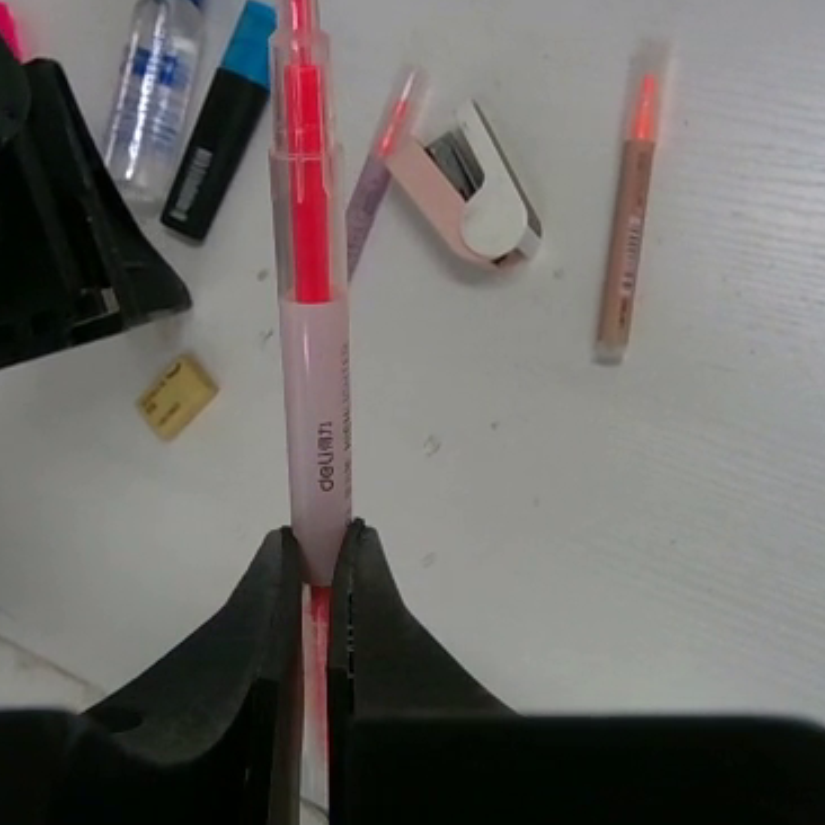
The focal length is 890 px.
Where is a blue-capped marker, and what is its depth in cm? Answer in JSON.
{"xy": [237, 98], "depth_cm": 38.5}
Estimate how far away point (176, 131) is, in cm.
40.0
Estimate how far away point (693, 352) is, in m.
0.33
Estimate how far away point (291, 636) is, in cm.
9.9
